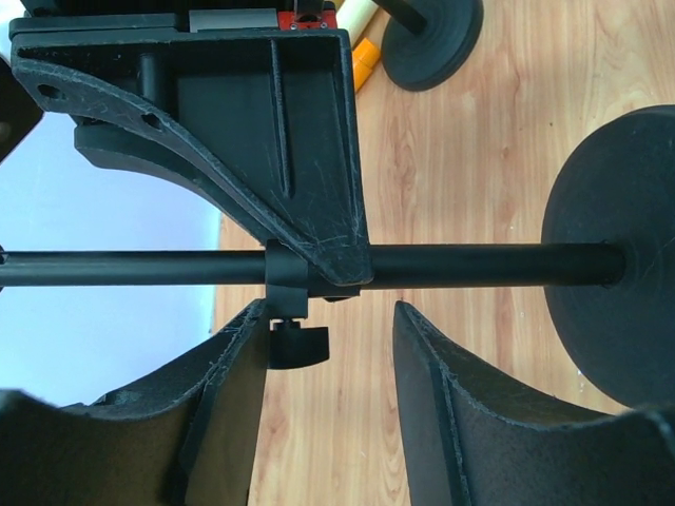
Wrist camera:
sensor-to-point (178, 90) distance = 5.8 in
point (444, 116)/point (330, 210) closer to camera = Point (330, 210)
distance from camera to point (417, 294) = 16.4 in
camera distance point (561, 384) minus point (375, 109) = -6.6 in
